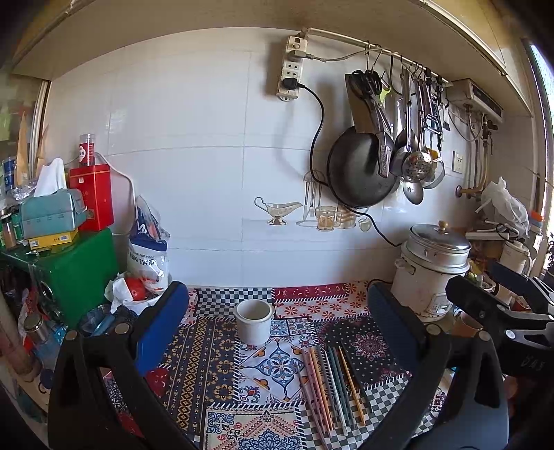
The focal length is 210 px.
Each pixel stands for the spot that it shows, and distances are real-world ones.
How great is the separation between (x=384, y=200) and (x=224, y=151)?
505 mm

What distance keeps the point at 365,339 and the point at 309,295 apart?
23.6cm

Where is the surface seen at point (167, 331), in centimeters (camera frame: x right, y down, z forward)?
(-5.5, 5.4, 8.6)

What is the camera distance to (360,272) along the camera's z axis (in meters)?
0.69

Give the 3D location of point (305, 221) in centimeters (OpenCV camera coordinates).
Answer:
(8.1, -0.4, 61.0)

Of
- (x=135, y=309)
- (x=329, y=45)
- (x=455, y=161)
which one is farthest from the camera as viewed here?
(x=455, y=161)

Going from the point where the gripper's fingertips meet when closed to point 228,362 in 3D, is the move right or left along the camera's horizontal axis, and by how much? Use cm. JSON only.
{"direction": "left", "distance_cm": 11.2}

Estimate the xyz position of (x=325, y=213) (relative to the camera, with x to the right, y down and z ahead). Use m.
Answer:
(0.140, -0.027, 0.610)

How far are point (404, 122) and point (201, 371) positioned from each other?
0.90 meters

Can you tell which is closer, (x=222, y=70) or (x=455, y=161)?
(x=222, y=70)

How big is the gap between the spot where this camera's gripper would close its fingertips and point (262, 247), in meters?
0.49

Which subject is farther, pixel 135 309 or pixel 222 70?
pixel 222 70

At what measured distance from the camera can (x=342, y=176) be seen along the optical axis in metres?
0.52

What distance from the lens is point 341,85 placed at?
503 mm

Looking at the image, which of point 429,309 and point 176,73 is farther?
point 429,309

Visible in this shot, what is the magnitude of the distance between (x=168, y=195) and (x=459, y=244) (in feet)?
2.74

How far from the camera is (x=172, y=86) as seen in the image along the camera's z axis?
0.45m

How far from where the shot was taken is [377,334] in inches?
19.33

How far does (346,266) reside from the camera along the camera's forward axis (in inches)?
26.41

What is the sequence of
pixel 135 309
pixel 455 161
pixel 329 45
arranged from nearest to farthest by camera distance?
pixel 135 309 < pixel 329 45 < pixel 455 161

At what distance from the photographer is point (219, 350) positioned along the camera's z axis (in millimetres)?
436

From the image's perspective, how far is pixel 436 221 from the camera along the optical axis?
0.68 meters

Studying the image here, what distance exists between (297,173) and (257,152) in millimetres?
123

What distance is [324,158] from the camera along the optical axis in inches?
22.14

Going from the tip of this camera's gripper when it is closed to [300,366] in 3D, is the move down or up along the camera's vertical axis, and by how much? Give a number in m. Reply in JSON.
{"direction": "down", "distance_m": 0.293}

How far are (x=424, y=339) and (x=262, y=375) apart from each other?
435 millimetres

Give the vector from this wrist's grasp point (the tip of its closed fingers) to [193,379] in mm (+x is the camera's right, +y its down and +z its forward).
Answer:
(-180, 299, 207)
